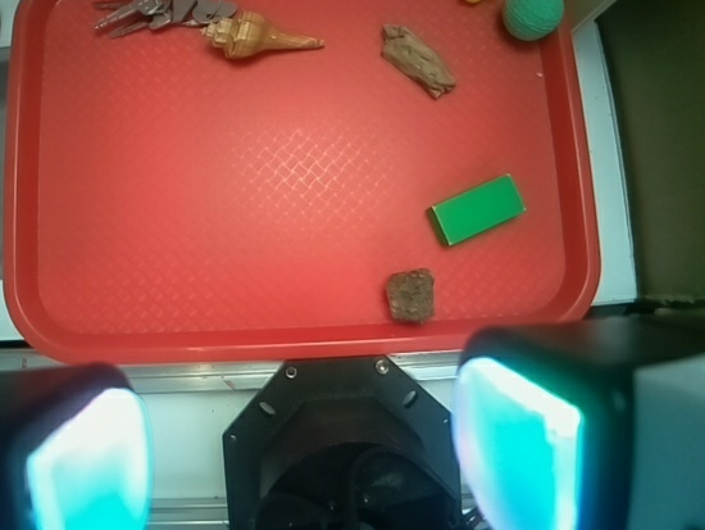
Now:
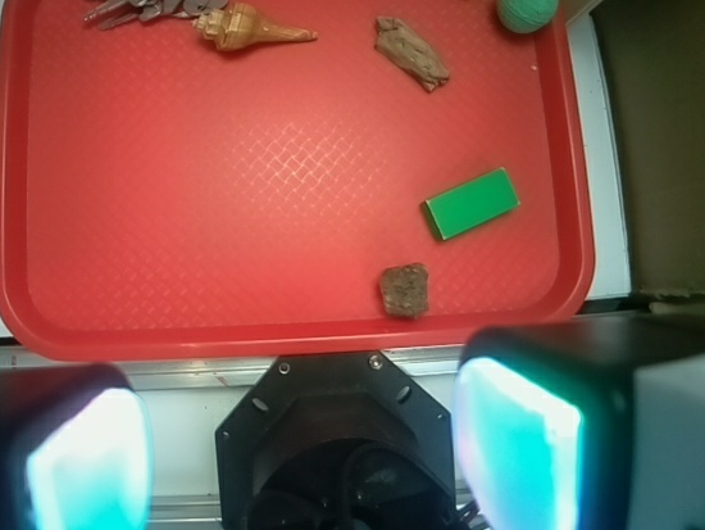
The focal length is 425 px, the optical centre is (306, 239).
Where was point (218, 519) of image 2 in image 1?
[225, 521]
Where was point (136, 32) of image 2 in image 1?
[146, 40]
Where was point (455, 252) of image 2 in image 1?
[461, 257]
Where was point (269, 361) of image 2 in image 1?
[276, 365]
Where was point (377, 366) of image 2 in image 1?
[383, 371]
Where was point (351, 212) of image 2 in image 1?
[358, 217]
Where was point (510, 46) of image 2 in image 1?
[516, 53]
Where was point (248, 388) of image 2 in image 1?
[255, 391]
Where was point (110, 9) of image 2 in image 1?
[121, 17]
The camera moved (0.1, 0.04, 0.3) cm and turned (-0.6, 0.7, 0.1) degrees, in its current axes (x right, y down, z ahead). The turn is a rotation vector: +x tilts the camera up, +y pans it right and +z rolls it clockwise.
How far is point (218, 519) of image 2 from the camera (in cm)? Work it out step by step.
Same point in image 1: (225, 521)
Lens distortion: too large to triangulate
Estimated depth: about 26.9 cm
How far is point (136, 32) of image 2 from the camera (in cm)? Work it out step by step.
Same point in image 1: (146, 40)
Lens distortion: small
Corrected for the turn = (146, 40) rotated by (0.6, -0.7, -0.1) degrees = (139, 34)
Parallax in x = 139 - 136 = 3 px, too small to triangulate
Estimated depth: about 29.4 cm
